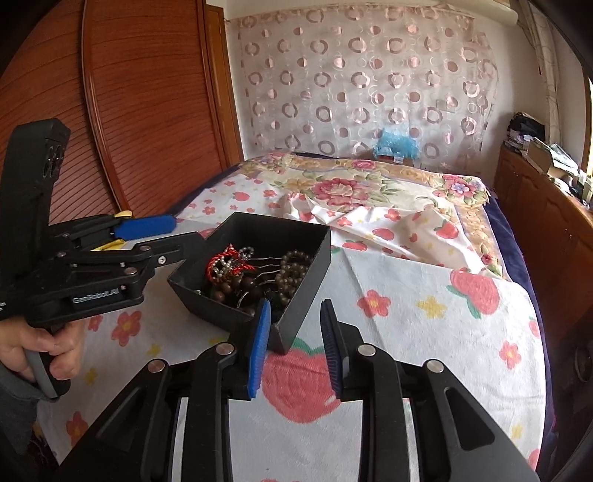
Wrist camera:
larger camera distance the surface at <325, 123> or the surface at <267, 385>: the surface at <325, 123>
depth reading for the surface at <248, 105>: 1.88 m
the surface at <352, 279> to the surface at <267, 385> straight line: 0.15 m
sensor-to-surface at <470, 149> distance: 1.35 m
